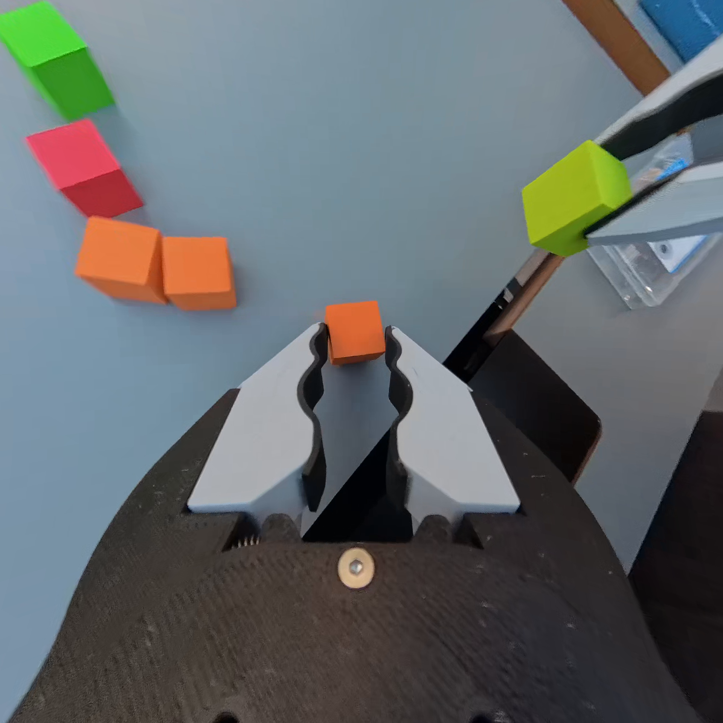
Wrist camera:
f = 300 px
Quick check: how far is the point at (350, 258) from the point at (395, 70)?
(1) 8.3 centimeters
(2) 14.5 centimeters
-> 2
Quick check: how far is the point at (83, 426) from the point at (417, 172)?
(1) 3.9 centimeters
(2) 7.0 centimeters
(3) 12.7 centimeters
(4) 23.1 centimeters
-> 4
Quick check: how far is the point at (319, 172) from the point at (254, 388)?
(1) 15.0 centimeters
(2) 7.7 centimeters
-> 1
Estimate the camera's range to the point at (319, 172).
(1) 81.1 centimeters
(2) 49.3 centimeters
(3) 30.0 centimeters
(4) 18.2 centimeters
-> 4
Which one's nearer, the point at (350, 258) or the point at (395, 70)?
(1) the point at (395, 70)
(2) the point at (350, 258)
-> 2
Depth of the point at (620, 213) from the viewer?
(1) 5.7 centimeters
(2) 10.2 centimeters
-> 2
